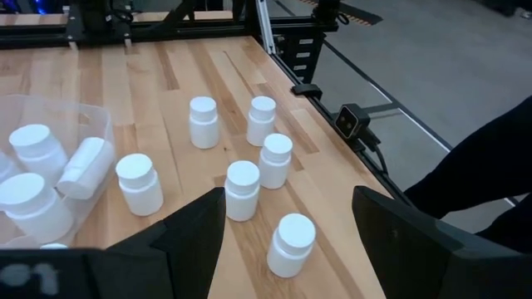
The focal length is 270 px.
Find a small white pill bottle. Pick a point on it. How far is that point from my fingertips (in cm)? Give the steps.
Where the fingertips would meet: pixel (292, 199), depth ≈ 11.0 cm
Small white pill bottle: pixel (261, 115), depth ≈ 38.7 cm
Forward = object depth - fingertip depth = 38.7 - 11.0 = 27.7 cm
Right of the fingertips ≈ -1.9 cm
Down from the fingertips ≈ -7.1 cm
Straight-line distance = √(forward² + right² + down²) = √(27.7² + (-1.9)² + (-7.1)²) = 28.7 cm
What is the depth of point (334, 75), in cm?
246.4
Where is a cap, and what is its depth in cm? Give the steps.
Pixel: (204, 113)
Opposite edges: (190, 109), (215, 109)
Size in the image = 215 - 190 = 25 px
Physical size ≈ 3.3 cm
Depth = focal length · physical size / size in the image = 270 · 3.3 / 25 = 35.6 cm
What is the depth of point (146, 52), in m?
0.603
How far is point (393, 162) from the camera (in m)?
1.726
